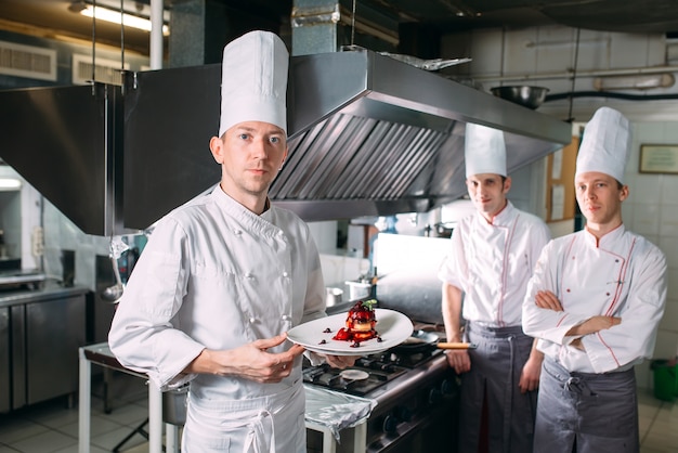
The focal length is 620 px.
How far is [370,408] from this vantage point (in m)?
2.30

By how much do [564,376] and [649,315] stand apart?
43 cm

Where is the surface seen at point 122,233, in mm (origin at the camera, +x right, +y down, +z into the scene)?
(-823, 27, 2367)

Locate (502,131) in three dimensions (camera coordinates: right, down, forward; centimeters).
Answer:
(81, -47, 309)

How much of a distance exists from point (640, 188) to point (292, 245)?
14.3ft

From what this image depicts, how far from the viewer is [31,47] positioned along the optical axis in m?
5.24

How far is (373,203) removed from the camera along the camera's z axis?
11.1 ft

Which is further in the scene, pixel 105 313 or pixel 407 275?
pixel 105 313

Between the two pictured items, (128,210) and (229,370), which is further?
(128,210)

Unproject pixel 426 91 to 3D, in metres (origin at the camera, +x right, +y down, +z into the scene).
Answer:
(0.31, -0.47, 2.19)

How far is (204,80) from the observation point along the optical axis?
216 cm

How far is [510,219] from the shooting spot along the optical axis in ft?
10.4

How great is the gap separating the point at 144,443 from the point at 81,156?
2506 mm

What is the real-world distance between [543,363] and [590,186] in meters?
0.81

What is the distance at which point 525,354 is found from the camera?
3.02m

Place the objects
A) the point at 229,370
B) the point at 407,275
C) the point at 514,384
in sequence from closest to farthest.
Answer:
1. the point at 229,370
2. the point at 514,384
3. the point at 407,275

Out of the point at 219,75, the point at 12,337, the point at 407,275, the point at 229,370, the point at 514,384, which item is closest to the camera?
the point at 229,370

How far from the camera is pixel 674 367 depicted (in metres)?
5.07

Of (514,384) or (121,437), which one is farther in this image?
(121,437)

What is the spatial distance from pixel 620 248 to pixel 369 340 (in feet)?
4.23

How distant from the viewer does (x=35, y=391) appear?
4.67 metres

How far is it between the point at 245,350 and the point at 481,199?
1.94m

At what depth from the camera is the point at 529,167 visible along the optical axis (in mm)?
4305
